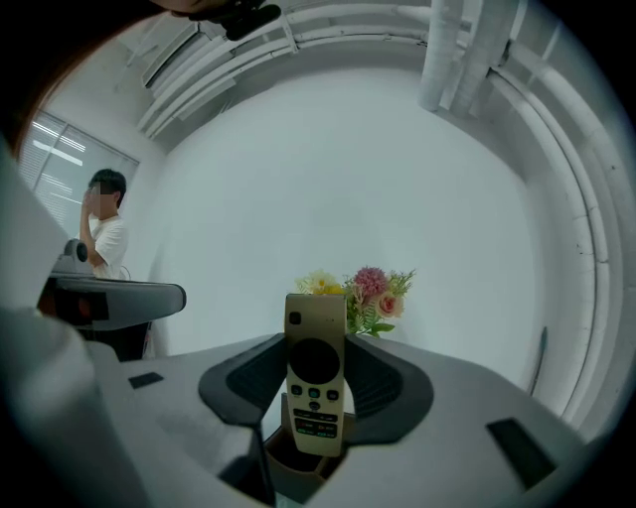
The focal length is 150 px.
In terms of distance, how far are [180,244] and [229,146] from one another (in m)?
0.678

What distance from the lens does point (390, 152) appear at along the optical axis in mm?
497

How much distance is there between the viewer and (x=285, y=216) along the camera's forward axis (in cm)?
55.7

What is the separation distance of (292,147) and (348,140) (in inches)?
10.13

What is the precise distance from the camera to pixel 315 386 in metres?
0.095

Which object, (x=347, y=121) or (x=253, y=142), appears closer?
(x=347, y=121)

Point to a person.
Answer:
[104, 235]

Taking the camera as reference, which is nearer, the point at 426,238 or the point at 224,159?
the point at 426,238

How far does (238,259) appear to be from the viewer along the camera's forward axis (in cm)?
57.8

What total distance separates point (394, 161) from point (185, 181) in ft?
4.295

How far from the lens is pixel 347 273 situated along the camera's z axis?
0.476 metres

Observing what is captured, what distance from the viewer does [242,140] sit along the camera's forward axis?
71.5cm

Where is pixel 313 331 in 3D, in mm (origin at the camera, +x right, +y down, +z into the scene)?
(-3, 51, 96)

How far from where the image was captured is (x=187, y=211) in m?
0.731

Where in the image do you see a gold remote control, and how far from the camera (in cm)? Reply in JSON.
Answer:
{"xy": [317, 372], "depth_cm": 9.5}

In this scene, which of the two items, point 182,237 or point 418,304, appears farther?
point 182,237

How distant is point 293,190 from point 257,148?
0.393 meters

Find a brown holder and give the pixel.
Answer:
(297, 469)

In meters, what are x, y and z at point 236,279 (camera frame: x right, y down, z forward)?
(-0.336, 0.091, 0.568)

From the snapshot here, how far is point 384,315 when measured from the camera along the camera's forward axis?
217 mm
